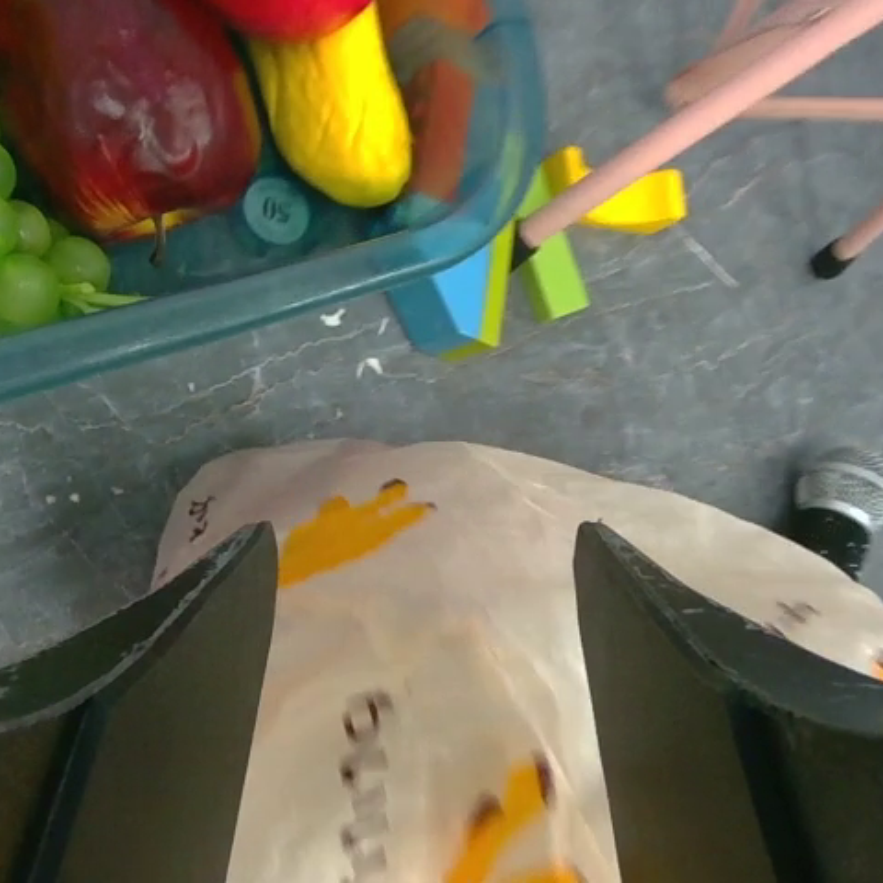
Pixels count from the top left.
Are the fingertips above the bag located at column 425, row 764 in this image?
yes
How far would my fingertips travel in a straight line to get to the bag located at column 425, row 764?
1.6 in
